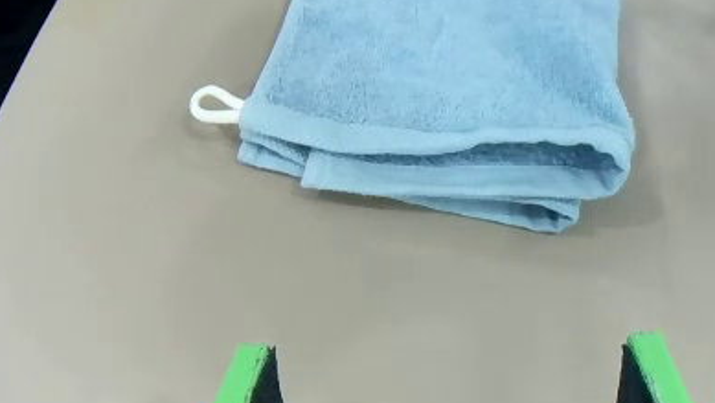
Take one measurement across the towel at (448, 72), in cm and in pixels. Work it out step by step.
True size ≈ 19.1 cm
Edges: (278, 40), (623, 105)
Apparent size = sqrt((623 - 278)^2 + (105 - 40)^2) = 351 px
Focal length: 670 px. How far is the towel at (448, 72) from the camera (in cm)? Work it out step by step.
Distance = focal length * true size / apparent size = 670 * 19.1 / 351 = 36.5 cm
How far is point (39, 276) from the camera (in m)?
0.275
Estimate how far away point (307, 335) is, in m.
0.277
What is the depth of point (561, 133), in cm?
31.2
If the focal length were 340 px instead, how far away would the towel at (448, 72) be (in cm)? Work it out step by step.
Distance = focal length * true size / apparent size = 340 * 19.1 / 351 = 18.5 cm
